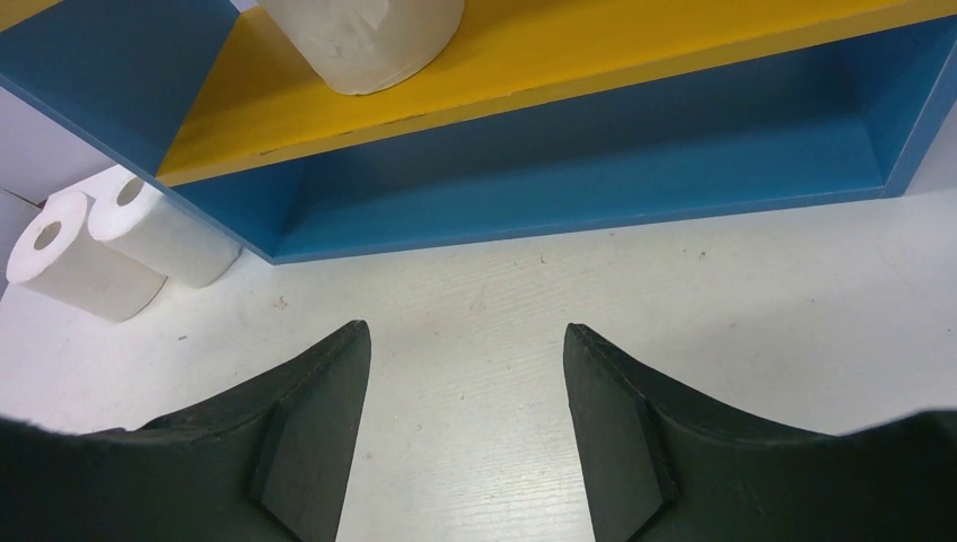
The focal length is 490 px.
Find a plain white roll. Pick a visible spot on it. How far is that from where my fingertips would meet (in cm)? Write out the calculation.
Where the fingertips would meet: pixel (464, 330), depth ≈ 14.9 cm
Plain white roll: pixel (61, 264), depth ≈ 47.4 cm
Forward = object depth - fingertip depth = 47.4 - 14.9 = 32.5 cm
Right of the fingertips ≈ -40.3 cm
Down from the fingertips ≈ -2.4 cm
Total distance = √(forward² + right² + down²) = √(32.5² + (-40.3)² + (-2.4)²) = 51.8 cm
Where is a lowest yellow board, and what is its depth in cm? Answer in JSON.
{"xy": [536, 51], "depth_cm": 26.9}
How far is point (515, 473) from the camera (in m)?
0.31
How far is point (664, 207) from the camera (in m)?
0.34
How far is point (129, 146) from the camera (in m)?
0.36
